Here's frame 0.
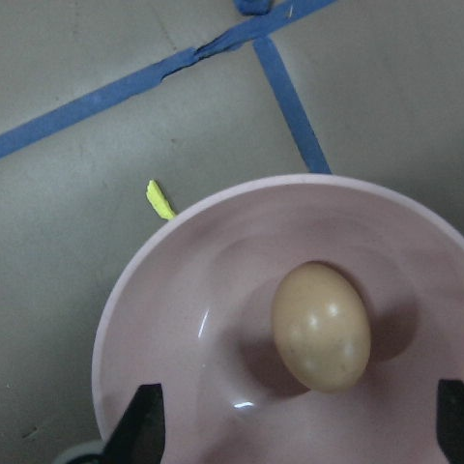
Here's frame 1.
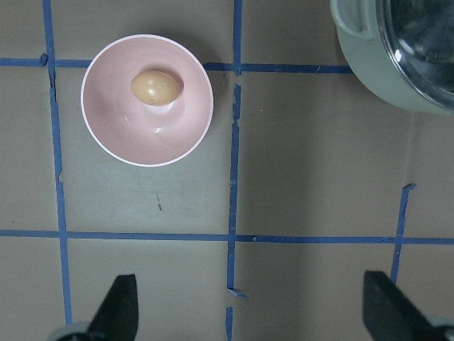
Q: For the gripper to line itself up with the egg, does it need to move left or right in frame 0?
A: right
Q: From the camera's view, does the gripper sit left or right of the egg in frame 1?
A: right
